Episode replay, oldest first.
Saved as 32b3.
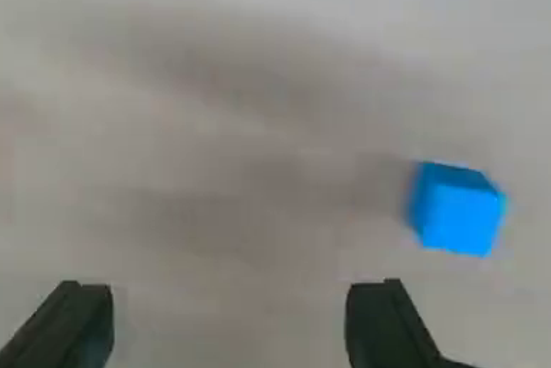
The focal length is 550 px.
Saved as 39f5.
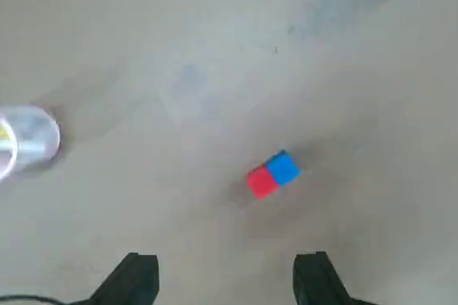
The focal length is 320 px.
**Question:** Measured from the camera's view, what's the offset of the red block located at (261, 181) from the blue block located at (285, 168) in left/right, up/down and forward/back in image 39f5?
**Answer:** left 0.035 m, then down 0.019 m, then forward 0.003 m

